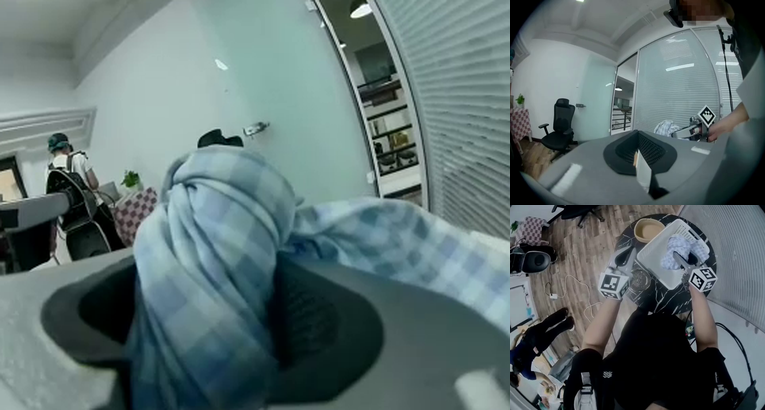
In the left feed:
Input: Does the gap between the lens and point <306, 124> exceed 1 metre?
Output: Yep
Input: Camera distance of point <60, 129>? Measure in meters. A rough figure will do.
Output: 1.9 metres
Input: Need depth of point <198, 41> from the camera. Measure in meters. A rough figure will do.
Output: 1.4 metres
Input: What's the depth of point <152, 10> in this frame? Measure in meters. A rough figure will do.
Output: 1.3 metres
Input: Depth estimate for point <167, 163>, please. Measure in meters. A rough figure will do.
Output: 2.1 metres
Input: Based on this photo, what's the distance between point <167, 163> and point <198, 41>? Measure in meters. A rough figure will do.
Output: 1.3 metres
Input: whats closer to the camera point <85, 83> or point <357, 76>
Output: Point <357, 76>
